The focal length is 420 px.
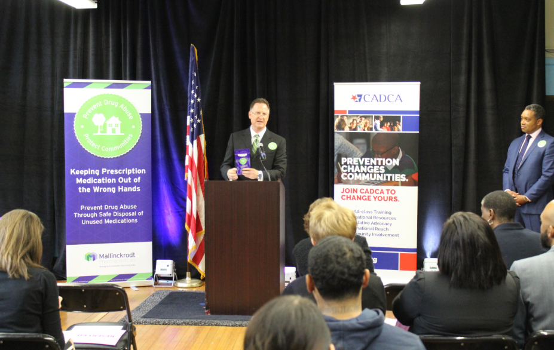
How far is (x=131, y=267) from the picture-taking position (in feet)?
15.2

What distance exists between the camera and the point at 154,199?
16.8 ft

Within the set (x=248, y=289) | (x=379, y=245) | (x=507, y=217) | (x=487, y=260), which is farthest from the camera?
(x=379, y=245)

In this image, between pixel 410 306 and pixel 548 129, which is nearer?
pixel 410 306

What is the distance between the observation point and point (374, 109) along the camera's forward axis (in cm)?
457

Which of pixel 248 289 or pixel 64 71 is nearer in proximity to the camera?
pixel 248 289

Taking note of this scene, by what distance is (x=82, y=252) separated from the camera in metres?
4.47

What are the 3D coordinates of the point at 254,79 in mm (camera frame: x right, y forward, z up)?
(-269, 5020, 1130)

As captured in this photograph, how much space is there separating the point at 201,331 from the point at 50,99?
353cm

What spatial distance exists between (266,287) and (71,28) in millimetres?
3981

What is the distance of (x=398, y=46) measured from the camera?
4859mm

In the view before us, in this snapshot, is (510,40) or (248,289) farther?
(510,40)

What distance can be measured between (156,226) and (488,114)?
4031 millimetres

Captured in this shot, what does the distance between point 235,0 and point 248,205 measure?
2754 mm

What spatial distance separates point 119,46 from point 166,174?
166 centimetres

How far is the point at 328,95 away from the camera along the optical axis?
16.2 feet

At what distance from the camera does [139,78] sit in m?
5.02

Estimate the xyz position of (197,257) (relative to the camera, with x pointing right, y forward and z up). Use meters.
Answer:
(-0.87, 4.64, -0.91)

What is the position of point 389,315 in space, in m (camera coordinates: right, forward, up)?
(0.95, 3.55, -1.18)

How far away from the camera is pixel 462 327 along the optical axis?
160 cm

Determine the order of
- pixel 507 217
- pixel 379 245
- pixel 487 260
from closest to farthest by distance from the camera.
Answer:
1. pixel 487 260
2. pixel 507 217
3. pixel 379 245

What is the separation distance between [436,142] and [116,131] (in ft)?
11.7

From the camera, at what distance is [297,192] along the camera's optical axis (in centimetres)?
499
